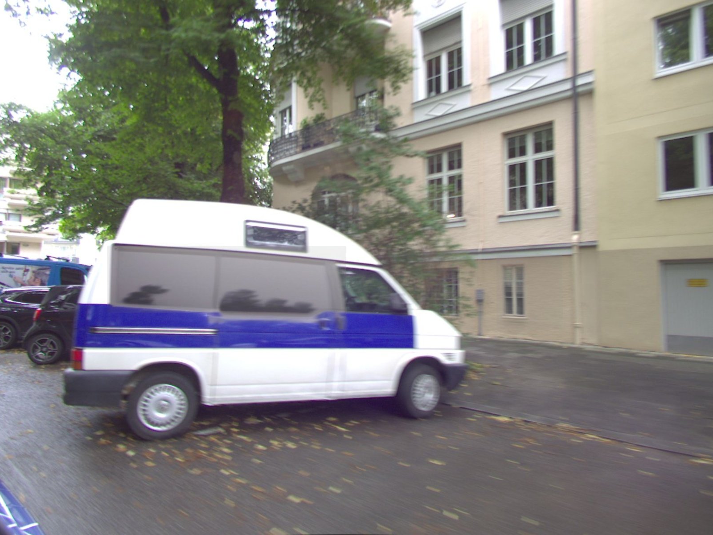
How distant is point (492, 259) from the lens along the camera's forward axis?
509 inches

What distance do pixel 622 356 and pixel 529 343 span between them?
2.49 m

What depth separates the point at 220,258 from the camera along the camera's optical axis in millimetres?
4553

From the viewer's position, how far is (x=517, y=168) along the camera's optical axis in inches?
508

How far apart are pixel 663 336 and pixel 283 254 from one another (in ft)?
31.3

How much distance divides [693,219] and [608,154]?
234cm

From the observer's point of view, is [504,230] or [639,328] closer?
[639,328]

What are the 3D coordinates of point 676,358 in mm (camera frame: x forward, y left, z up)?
(9419, -6637, -1832)

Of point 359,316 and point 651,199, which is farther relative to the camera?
point 651,199

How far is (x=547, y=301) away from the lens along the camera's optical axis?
12.1m

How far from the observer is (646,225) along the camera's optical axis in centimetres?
1049

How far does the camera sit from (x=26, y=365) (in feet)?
26.8

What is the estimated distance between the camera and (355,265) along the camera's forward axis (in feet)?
17.1

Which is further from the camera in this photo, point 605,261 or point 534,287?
point 534,287

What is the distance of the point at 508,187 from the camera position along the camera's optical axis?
13.0 metres

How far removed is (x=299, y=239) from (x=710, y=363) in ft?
28.4

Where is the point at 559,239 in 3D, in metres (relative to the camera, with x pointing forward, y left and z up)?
(11.82, -5.34, 0.73)

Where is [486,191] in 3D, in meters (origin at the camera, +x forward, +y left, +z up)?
(13.22, -3.84, 2.18)

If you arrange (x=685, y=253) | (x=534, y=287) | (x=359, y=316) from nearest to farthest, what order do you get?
(x=359, y=316) → (x=685, y=253) → (x=534, y=287)

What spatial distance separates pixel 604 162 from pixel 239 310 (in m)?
10.3

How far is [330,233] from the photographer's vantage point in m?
5.20

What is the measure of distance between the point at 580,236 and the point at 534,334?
2728mm

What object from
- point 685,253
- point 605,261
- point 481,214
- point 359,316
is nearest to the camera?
point 359,316
